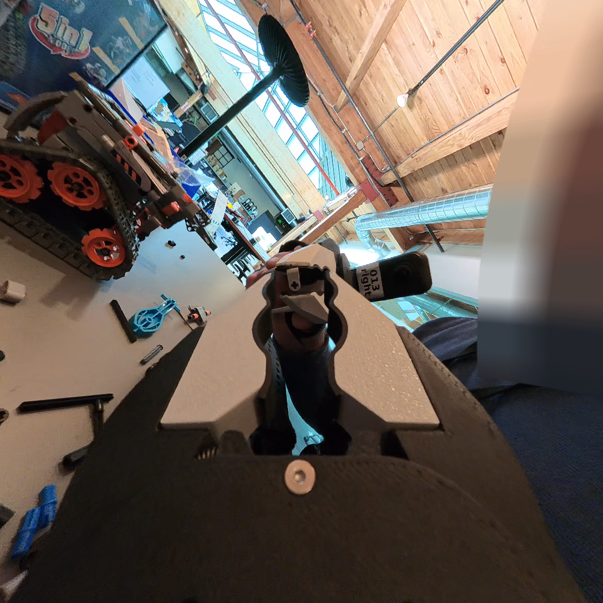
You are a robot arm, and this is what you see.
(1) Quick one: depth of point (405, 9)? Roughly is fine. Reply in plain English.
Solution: The camera is 2.26 m from point (405, 9).
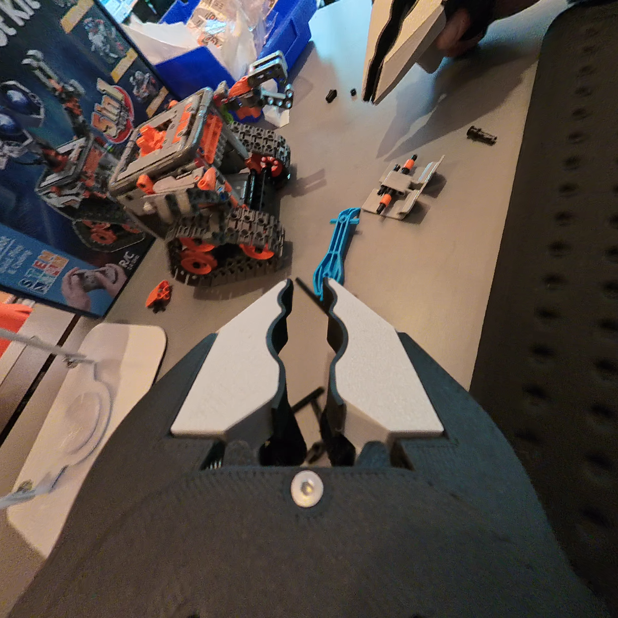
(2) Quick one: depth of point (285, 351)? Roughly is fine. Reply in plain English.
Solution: The camera is 0.22 m from point (285, 351).
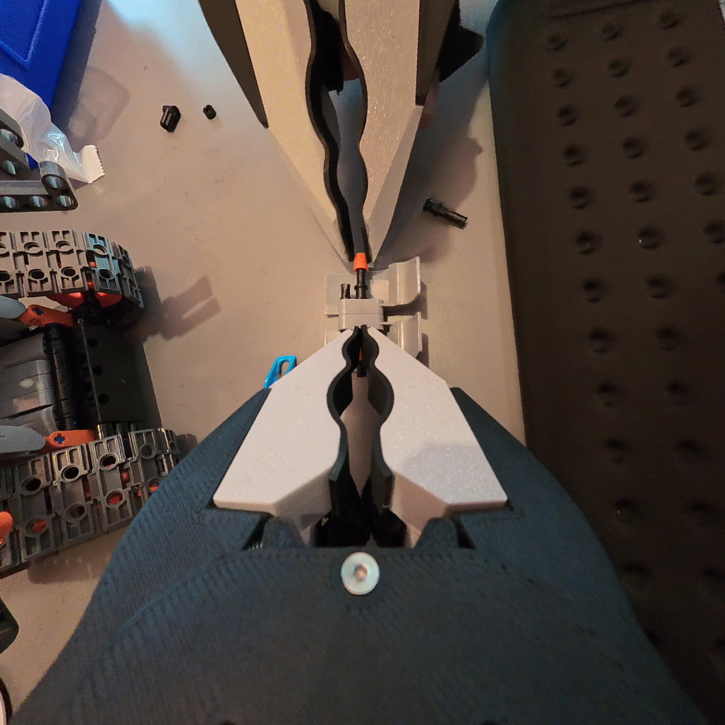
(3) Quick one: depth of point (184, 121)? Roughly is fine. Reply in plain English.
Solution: The camera is 0.21 m from point (184, 121).
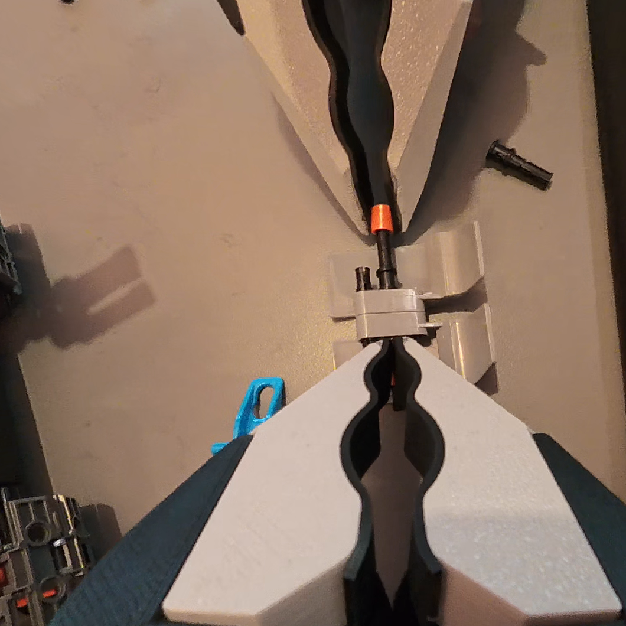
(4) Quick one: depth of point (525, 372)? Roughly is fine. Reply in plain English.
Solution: The camera is 0.15 m from point (525, 372).
